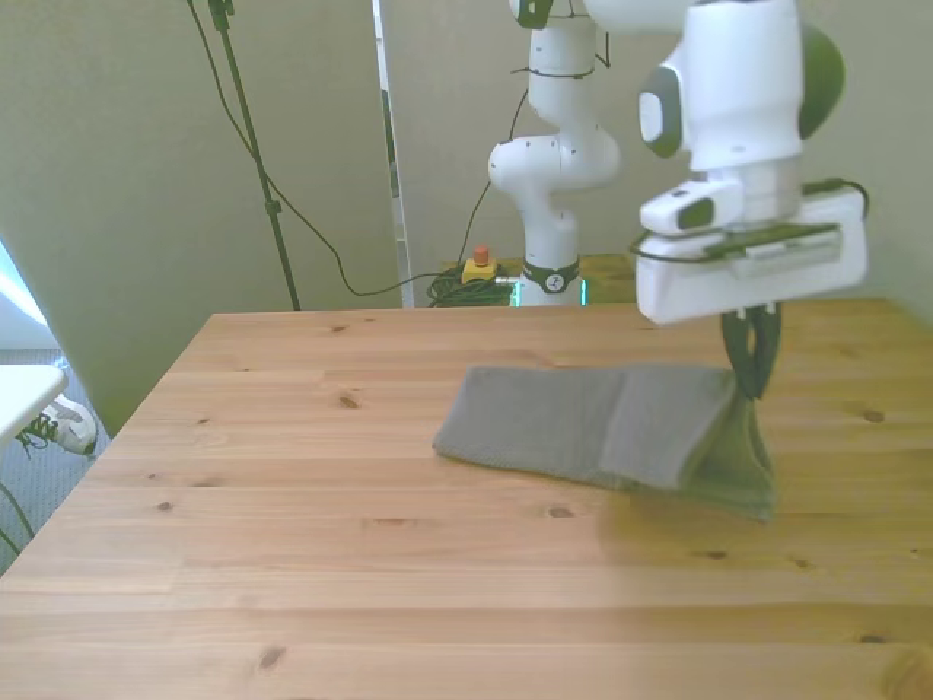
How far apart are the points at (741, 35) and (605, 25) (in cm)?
29.8
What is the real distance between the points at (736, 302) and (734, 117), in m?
0.156
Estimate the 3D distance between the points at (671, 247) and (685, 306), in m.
0.059
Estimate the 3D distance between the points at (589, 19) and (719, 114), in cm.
45.3
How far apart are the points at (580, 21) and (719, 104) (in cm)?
45.2
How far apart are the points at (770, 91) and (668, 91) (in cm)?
9.2
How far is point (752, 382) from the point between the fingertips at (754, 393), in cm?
2.1
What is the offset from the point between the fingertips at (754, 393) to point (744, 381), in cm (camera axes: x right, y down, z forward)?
-1.5, -1.2, -1.0
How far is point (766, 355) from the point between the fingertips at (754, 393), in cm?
4.4
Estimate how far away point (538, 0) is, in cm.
77.4
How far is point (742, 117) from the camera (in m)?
0.445
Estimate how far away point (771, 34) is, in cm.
42.3
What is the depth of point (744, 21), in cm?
42.5
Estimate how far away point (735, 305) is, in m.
0.513
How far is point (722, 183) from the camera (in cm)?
46.9
